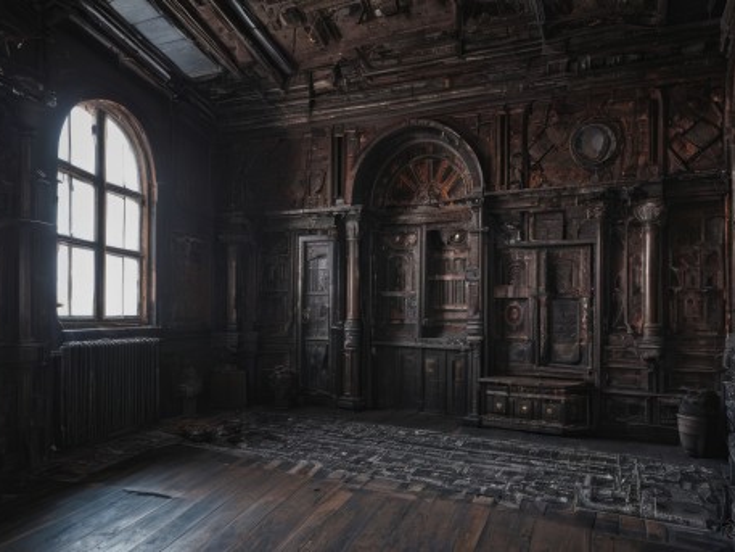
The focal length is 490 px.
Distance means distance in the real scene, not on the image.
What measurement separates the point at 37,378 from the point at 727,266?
705 centimetres

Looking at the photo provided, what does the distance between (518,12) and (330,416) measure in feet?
17.7

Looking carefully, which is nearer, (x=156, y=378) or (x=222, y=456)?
(x=222, y=456)

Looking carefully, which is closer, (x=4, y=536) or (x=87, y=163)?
(x=4, y=536)

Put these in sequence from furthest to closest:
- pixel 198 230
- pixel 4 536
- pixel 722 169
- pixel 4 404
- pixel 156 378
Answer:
pixel 198 230, pixel 156 378, pixel 722 169, pixel 4 404, pixel 4 536

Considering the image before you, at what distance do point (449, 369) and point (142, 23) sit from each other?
557cm

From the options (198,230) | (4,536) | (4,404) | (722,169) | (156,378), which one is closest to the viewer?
(4,536)

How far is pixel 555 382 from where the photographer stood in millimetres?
5760

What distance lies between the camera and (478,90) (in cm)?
625

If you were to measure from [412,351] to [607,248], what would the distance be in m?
2.88

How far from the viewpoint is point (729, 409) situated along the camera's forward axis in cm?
443

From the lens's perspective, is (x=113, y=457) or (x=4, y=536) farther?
(x=113, y=457)

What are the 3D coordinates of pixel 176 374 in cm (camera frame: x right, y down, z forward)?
(-255, 131, 663)

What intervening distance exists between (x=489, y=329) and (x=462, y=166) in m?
2.23

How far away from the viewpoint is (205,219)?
7430 mm

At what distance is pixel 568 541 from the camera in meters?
3.14

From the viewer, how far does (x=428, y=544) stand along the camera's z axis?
10.3 ft

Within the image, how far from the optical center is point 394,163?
7138 millimetres

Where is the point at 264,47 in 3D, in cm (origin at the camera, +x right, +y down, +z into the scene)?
(-130, -289, 624)

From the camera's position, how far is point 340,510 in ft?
11.9

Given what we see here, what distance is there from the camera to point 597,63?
5604 mm

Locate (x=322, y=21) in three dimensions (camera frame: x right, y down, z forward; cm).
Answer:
(-53, -301, 582)

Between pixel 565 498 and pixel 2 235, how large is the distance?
5236mm
